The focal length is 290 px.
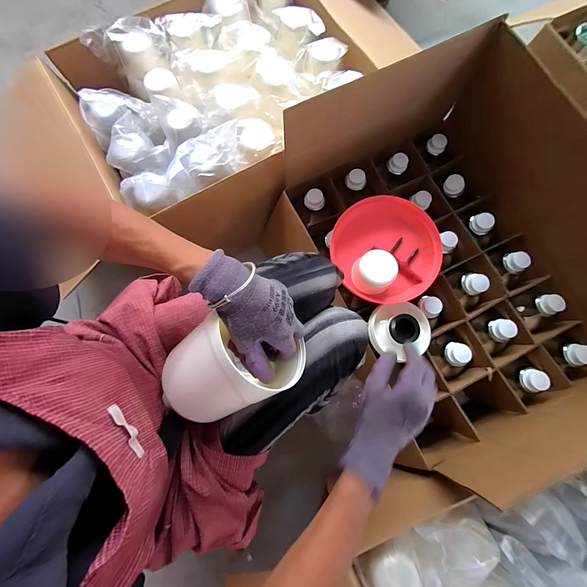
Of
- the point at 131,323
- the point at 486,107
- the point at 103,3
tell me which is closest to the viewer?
the point at 131,323

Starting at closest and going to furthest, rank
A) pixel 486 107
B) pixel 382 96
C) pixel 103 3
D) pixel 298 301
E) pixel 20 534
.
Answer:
1. pixel 20 534
2. pixel 298 301
3. pixel 382 96
4. pixel 486 107
5. pixel 103 3

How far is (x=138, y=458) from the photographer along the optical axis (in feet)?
0.945

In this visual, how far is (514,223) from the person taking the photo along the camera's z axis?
68.4 cm

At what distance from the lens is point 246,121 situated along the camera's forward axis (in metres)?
0.689

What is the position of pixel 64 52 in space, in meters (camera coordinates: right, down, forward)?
(-0.603, -0.635, 0.752)

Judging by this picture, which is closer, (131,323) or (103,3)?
(131,323)

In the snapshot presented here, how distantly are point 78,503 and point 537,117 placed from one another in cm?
91.2

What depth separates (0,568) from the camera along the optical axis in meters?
0.147

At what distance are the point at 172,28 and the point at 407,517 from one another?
123.5 cm

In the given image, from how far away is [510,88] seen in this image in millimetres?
588

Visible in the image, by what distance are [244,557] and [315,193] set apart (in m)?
0.934

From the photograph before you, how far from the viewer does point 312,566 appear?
0.284 m

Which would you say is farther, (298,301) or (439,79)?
(439,79)

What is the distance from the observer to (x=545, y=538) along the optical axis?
0.478m

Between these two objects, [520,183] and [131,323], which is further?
[520,183]

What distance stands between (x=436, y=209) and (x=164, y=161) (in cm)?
67.2

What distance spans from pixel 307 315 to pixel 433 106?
0.626 metres

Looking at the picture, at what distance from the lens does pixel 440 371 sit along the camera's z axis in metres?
0.622

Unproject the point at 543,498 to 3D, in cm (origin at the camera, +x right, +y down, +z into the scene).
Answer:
(44.4, 36.3, 50.7)

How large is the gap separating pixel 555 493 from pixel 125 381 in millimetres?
731

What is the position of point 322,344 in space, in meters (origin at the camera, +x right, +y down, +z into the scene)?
(0.039, 0.069, 0.385)

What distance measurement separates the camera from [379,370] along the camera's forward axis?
1.202 feet
